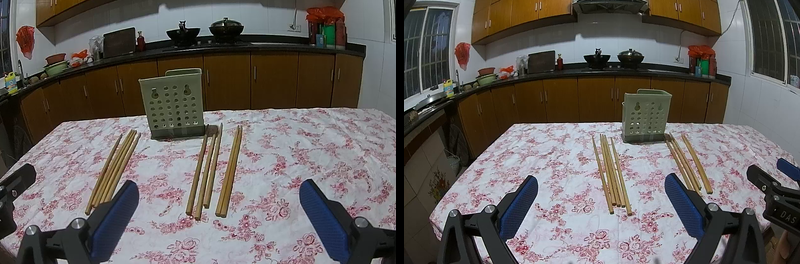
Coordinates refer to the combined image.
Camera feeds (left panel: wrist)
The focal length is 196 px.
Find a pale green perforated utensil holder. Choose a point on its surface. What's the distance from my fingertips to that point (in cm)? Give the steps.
Where the fingertips would meet: at (221, 182), depth ≈ 12.9 cm
Pale green perforated utensil holder: at (173, 104), depth ≈ 40.8 cm
Forward = object depth - fingertip depth = 40.8 - 12.9 = 27.9 cm
Right of the fingertips ≈ -10.1 cm
Down from the fingertips ≈ -8.7 cm
Distance = √(forward² + right² + down²) = √(27.9² + (-10.1)² + (-8.7)²) = 30.9 cm
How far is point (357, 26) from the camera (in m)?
1.43
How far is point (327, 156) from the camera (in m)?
0.34
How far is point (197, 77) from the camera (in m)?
0.39
